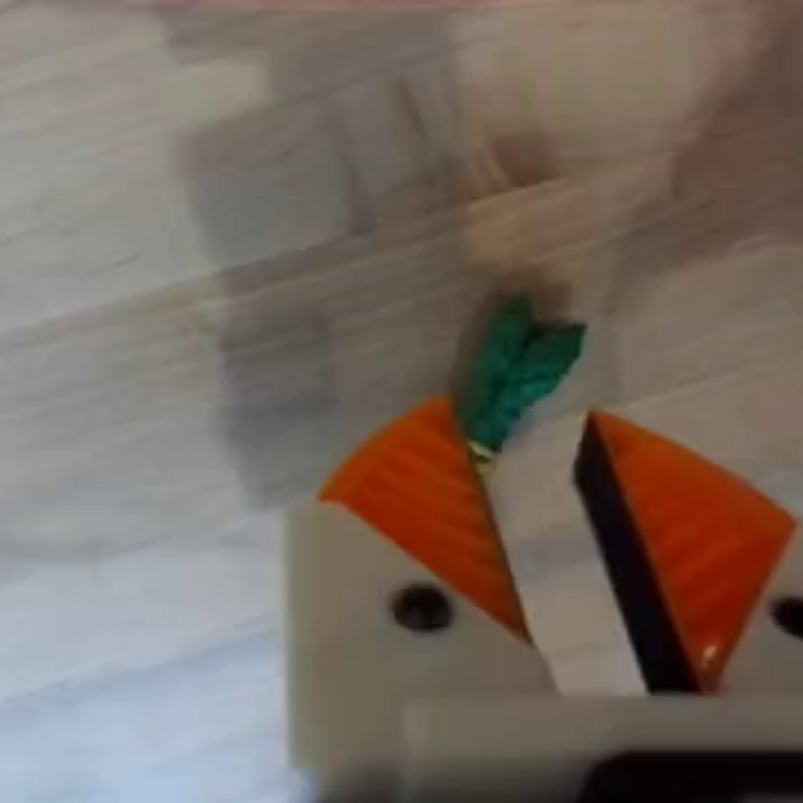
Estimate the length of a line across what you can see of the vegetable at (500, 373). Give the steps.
Physical span: about 3.2 cm
Opposite edges: (469, 357), (546, 397)
Apparent span = sqrt((546 - 469)^2 + (397 - 357)^2) = 87 px
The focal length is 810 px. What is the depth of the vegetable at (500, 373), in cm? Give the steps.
Distance = focal length * physical span / apparent span = 810 * 3.2 / 87 = 29.8 cm
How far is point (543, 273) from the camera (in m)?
0.29
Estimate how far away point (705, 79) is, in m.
0.28
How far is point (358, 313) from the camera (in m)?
0.29
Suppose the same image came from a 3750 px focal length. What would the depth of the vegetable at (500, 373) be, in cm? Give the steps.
Distance = focal length * physical span / apparent span = 3750 * 3.2 / 87 = 137.9 cm
